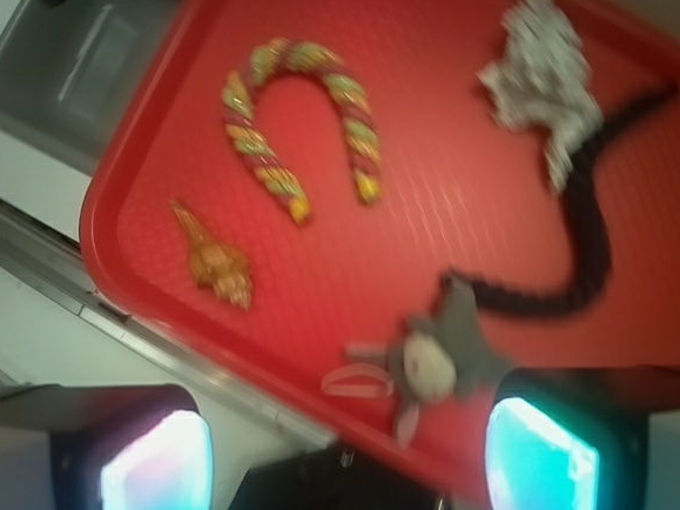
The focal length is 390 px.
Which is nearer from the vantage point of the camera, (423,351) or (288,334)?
(423,351)

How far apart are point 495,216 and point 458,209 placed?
0.022 metres

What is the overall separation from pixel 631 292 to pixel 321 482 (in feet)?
0.690

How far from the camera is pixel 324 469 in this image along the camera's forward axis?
0.210 m

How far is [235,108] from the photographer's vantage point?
229mm

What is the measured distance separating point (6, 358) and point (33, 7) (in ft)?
0.865

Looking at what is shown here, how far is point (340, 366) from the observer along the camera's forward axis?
0.229 metres

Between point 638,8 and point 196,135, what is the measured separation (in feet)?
0.970

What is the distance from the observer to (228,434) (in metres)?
0.232

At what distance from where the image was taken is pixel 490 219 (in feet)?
0.748

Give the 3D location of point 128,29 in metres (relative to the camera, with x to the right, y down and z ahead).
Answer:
(-0.147, -0.157, 0.258)

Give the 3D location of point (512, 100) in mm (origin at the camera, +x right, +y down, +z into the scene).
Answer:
(98, -88, 219)

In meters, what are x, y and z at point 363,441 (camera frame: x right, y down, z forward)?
(0.013, 0.104, 0.213)

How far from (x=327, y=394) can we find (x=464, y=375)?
3.12 inches

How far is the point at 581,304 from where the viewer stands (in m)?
0.214

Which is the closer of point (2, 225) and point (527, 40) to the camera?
point (527, 40)

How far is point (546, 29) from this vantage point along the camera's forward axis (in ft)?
0.643

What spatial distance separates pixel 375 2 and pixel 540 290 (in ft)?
0.668

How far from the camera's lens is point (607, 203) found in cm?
22.4

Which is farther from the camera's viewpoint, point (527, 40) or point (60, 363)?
point (60, 363)

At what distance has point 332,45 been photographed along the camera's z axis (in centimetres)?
24.1
